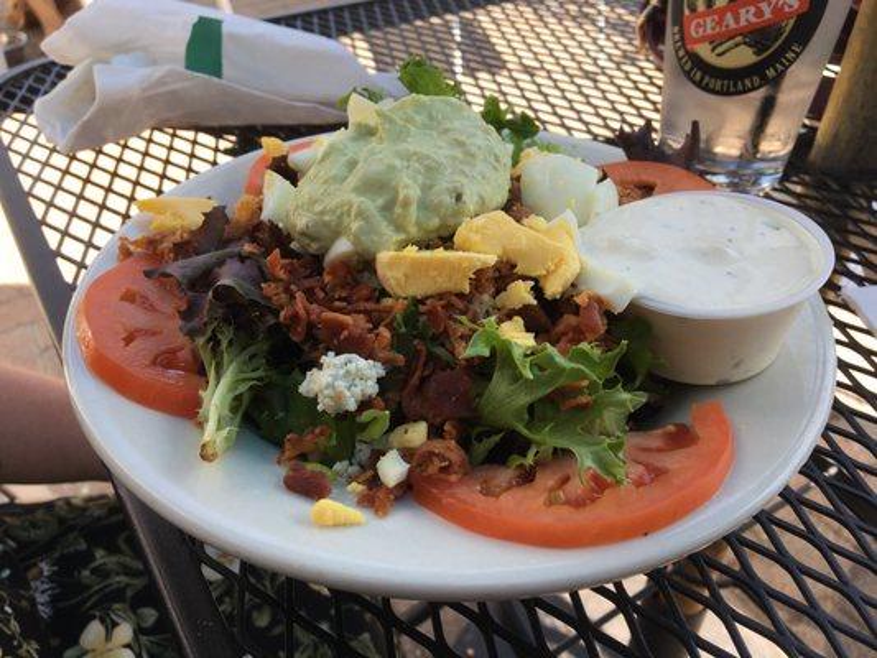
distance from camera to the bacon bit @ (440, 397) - 0.417 meters
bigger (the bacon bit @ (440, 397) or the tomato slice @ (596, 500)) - the tomato slice
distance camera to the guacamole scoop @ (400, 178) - 0.450 meters
